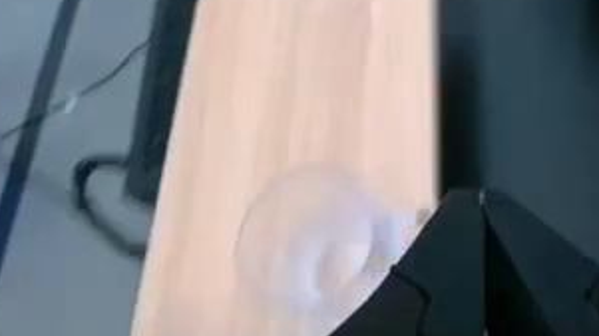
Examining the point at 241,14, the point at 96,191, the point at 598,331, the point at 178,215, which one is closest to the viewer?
the point at 598,331

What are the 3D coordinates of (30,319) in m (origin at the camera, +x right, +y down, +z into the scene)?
(-0.633, 0.360, 1.735)

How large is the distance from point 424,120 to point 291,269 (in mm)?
129

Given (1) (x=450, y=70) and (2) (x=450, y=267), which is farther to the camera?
(1) (x=450, y=70)

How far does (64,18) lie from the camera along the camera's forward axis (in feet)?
7.16

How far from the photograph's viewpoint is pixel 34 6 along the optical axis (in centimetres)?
226.0

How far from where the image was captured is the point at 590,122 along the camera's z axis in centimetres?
52.7

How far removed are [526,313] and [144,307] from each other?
1.319 feet

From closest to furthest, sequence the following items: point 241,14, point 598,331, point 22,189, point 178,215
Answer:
point 598,331
point 178,215
point 241,14
point 22,189

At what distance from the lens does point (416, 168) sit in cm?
41.2

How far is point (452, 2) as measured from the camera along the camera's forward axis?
63.2 centimetres

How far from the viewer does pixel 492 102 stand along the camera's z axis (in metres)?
0.57

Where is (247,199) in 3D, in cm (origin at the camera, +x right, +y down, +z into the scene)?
(-3.2, 2.1, 45.3)

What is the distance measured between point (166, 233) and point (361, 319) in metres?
0.41

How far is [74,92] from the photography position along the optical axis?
201.9 cm

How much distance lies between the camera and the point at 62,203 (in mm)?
1851

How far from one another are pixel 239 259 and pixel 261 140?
8.5 centimetres

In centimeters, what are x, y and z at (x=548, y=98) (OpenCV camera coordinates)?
(22.4, -6.2, 55.1)

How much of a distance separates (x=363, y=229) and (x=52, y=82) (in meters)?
1.85

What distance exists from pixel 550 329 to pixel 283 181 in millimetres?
387

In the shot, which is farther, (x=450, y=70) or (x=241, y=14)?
(x=450, y=70)

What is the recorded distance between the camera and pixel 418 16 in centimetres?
46.0

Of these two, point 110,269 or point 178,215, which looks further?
point 110,269
